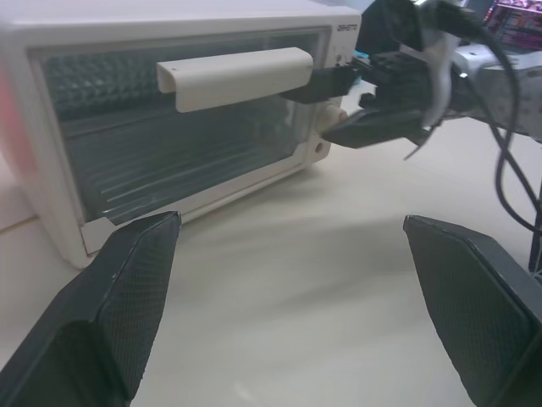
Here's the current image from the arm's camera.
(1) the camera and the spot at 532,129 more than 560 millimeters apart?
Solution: No.
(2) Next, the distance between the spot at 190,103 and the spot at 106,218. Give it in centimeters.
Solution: About 11 centimeters, straight-line.
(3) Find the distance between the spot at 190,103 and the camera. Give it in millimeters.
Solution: It's roughly 194 millimeters from the lens.
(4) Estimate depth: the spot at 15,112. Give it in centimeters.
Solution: Looks like 17 centimeters.
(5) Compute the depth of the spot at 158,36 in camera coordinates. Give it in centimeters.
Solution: Around 18 centimeters.
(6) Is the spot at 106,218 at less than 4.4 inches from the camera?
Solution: No.
